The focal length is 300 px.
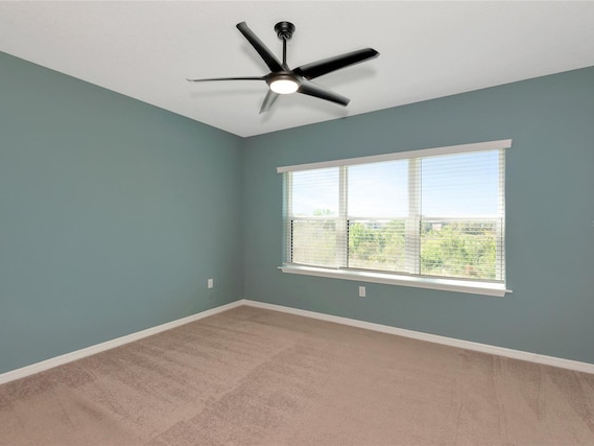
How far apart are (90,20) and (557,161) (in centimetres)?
401

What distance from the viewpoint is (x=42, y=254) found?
2.69m

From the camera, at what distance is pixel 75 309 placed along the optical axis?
2.91 m

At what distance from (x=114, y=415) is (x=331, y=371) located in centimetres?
169

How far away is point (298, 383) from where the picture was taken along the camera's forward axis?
248cm

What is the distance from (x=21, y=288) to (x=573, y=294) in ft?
16.0

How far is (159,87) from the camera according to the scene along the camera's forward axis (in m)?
3.12

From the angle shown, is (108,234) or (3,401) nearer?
(3,401)

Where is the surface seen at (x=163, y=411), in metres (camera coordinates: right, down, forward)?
(-0.94, 1.32, 2.11)

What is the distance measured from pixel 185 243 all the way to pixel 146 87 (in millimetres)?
1914

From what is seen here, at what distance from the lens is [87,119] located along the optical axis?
118 inches

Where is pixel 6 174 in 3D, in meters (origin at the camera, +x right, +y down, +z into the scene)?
(-2.41, -0.40, 2.48)

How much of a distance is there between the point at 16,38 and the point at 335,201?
3468 millimetres

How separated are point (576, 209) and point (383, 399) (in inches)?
94.9

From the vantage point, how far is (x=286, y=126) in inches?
173

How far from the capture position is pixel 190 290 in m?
4.06

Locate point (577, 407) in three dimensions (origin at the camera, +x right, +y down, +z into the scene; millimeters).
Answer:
(2003, 1318, 2157)

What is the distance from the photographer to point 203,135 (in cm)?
425

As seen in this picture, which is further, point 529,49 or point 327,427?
point 529,49

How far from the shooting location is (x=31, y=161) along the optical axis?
2624 millimetres

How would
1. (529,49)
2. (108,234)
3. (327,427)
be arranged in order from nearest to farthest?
(327,427) < (529,49) < (108,234)

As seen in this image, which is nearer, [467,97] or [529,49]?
[529,49]

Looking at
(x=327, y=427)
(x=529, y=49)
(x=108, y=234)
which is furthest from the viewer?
(x=108, y=234)
